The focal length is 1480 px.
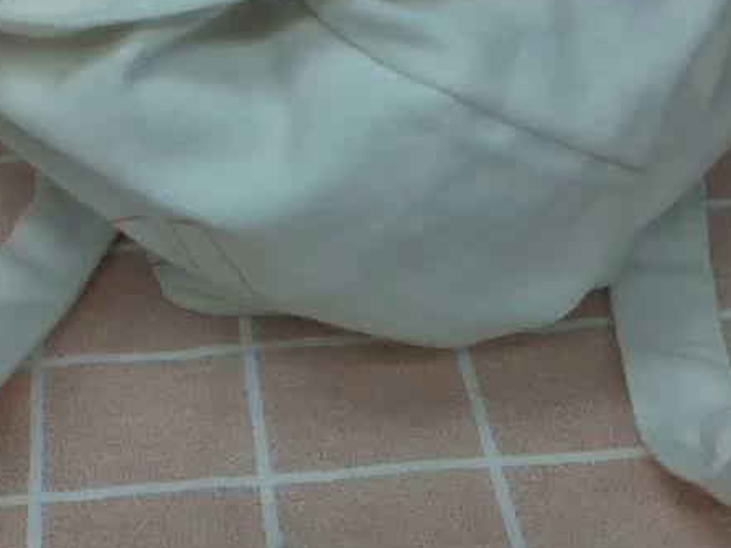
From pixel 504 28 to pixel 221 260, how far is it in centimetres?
6.5

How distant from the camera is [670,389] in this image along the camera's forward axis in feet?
1.057

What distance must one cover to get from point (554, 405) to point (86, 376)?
101 millimetres

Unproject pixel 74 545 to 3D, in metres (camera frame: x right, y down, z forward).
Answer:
(-0.056, 0.053, 0.283)

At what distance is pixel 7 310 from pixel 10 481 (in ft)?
0.151

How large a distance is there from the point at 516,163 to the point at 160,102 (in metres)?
0.062

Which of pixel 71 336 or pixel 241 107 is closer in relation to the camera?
pixel 241 107

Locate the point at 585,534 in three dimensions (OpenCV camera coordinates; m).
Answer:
(0.043, 0.051, 0.298)

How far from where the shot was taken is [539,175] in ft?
0.861

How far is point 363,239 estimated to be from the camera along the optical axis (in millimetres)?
262

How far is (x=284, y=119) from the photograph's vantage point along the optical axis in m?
0.253

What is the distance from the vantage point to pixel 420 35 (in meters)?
0.247

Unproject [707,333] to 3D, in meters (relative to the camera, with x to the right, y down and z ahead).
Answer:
(0.075, 0.013, 0.337)

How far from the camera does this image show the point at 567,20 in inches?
10.15

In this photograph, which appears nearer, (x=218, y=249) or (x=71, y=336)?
(x=218, y=249)

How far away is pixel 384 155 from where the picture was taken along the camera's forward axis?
252 millimetres

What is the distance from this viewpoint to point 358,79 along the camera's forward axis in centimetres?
24.9

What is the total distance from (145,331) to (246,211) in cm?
8.4

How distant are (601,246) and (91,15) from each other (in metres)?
0.109

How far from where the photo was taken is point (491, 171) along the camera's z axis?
0.259 m

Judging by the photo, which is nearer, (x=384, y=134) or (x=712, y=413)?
(x=384, y=134)
